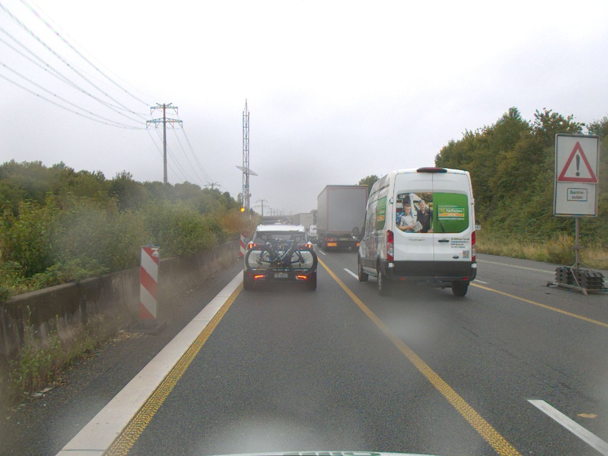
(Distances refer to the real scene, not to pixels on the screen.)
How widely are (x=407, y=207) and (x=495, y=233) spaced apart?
33637mm

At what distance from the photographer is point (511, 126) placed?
58.1m

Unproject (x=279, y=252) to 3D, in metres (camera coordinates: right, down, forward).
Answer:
(-0.57, 0.53, 14.04)

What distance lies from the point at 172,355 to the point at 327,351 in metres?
1.90

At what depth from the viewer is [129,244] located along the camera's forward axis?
9.32 m

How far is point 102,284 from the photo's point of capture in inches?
333

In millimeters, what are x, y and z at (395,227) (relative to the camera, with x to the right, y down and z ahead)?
(1915, -18, 12941)

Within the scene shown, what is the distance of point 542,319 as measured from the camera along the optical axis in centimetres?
1044

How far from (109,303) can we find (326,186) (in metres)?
29.1

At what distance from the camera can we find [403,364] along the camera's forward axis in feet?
22.9

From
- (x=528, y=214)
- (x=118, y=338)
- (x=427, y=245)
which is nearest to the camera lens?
(x=118, y=338)

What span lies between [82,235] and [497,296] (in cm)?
921

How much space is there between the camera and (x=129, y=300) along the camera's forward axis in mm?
9166

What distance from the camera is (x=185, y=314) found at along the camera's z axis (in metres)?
10.7

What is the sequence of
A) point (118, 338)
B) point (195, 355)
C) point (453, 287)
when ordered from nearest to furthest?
point (195, 355), point (118, 338), point (453, 287)

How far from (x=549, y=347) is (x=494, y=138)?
54730mm

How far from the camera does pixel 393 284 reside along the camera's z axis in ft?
44.1

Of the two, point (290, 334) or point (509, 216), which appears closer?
point (290, 334)

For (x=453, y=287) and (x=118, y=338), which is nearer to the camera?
(x=118, y=338)

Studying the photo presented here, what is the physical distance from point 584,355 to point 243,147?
5014 cm

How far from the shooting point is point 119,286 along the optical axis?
920 centimetres

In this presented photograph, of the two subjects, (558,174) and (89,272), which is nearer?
(89,272)

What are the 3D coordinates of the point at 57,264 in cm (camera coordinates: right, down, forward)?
(-328, 46, 815)
